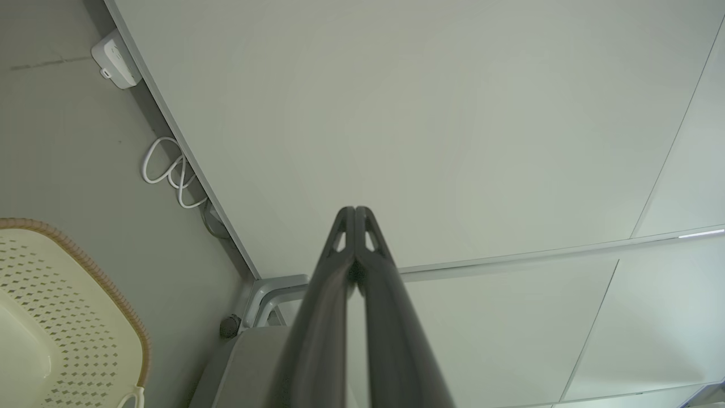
Question: Range to the spot at column 536, row 15? Reply in plain English.
Answer: Around 51.0 centimeters.

Question: Order the spot at column 80, row 208 and the spot at column 447, row 311 by distance to the camera: which is closest? Reply in plain English.
Answer: Going with the spot at column 80, row 208.

Question: In this picture, how far from the camera is the spot at column 438, row 55? Reply in plain English.
Answer: That's 55.5 centimeters.

Question: What's the 3D distance the spot at column 536, row 15 to the spot at column 80, row 208? Reply in plain English.
Answer: Looks like 91.0 centimeters.

Question: Can you estimate how far the spot at column 551, row 62 is from the spot at column 438, row 55? Reply in plain English.
Answer: About 23.5 centimeters apart.

Question: Quick one: depth of the spot at column 551, row 62? Reply in plain English.
Answer: 55.5 centimeters.

Question: Is the separation between the spot at column 265, row 335 and the camera under 50 centimeters?
Answer: No

Question: What depth would a depth sensor at the camera report for the spot at column 571, row 303? Reply in plain English.
Answer: I'd say 96.9 centimeters.

